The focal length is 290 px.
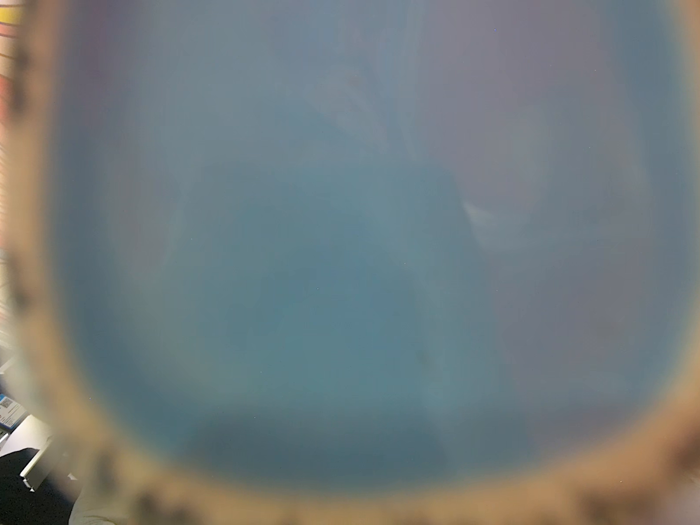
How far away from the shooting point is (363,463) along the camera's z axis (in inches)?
3.41

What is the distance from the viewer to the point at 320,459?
0.088m

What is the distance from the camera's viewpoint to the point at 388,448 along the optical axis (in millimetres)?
87

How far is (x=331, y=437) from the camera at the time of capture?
0.292 ft

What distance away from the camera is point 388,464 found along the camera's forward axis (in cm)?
8.5
